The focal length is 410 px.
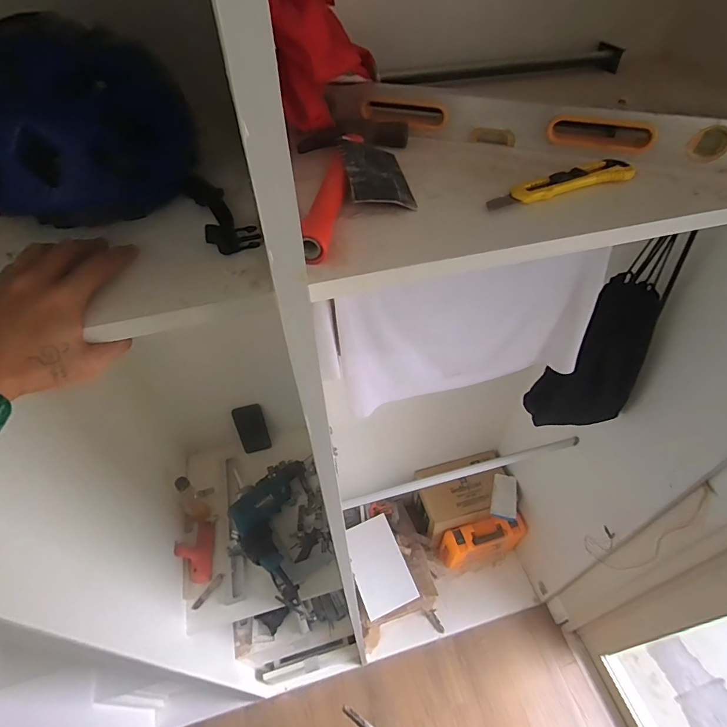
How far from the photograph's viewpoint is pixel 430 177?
1.462 ft

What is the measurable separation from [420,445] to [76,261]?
63.63 inches

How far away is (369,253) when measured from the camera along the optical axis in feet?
1.20

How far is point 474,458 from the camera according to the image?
1825 millimetres

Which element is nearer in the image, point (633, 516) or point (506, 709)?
point (633, 516)

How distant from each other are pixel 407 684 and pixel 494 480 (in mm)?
838

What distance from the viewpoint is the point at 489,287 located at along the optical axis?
2.290 ft

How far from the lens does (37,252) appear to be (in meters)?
0.32

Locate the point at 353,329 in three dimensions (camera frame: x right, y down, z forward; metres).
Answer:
(-0.016, -0.054, 0.649)

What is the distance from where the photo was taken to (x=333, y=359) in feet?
2.23

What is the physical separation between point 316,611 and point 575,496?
2.996 ft

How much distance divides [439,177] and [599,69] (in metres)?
0.55

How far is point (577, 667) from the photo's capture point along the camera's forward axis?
158.7cm

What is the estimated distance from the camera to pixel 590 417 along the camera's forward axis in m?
1.02

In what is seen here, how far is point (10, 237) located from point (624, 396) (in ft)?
3.79

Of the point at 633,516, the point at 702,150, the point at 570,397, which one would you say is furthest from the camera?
the point at 633,516

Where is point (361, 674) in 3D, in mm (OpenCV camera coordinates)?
(-8, 1190, 1577)

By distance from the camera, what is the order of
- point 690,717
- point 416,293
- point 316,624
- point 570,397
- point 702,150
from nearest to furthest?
point 702,150 → point 416,293 → point 570,397 → point 316,624 → point 690,717

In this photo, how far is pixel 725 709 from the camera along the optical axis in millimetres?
1483

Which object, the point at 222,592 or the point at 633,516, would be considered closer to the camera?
the point at 222,592

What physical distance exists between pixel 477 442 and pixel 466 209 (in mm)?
1540

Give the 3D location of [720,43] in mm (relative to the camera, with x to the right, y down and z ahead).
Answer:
(555, -497, 641)

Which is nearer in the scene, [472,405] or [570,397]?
[570,397]
